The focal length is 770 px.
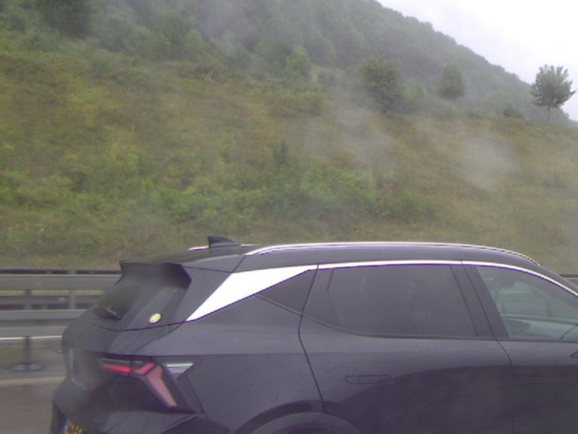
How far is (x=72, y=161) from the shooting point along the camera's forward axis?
126ft

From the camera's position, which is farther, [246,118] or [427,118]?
[427,118]

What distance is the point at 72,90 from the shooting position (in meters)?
51.0

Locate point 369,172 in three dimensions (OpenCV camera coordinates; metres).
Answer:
(5.28, -2.80, 50.18)

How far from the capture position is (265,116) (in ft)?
184

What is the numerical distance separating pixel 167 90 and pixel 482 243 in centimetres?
2540

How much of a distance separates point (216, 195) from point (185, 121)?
13.2m

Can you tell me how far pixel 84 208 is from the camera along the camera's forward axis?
113ft

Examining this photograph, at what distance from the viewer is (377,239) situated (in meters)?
40.5

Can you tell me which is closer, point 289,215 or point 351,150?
point 289,215

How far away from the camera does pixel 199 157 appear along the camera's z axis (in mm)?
43221

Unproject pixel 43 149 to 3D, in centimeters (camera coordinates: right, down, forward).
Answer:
(-1286, -337, 4147)

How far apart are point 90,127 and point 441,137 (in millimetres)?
30441

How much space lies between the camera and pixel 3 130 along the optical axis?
39.2m

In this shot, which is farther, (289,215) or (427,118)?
(427,118)

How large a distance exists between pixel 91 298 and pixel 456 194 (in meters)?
50.0

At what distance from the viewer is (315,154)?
4938cm

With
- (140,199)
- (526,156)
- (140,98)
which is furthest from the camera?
(526,156)

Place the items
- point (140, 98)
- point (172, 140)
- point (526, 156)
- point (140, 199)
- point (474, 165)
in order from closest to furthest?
point (140, 199) → point (172, 140) → point (140, 98) → point (474, 165) → point (526, 156)

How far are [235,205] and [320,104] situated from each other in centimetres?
2499

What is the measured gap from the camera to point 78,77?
174 ft

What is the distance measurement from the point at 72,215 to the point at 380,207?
1803 centimetres

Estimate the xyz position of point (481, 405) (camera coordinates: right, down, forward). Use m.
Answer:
(0.97, 0.91, 3.78)
